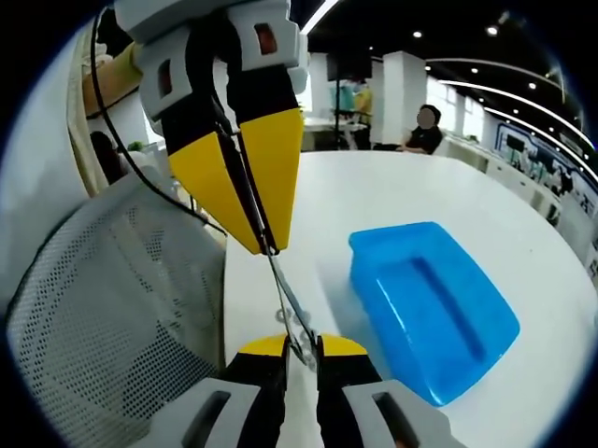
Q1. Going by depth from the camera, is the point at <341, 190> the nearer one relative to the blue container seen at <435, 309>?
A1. no

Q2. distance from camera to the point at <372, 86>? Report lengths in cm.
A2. approximately 323 centimeters

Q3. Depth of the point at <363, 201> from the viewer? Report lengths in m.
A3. approximately 0.36 meters

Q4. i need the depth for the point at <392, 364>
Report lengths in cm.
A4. approximately 12 centimeters

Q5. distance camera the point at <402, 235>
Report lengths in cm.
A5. approximately 20 centimeters

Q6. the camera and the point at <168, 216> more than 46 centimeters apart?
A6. no

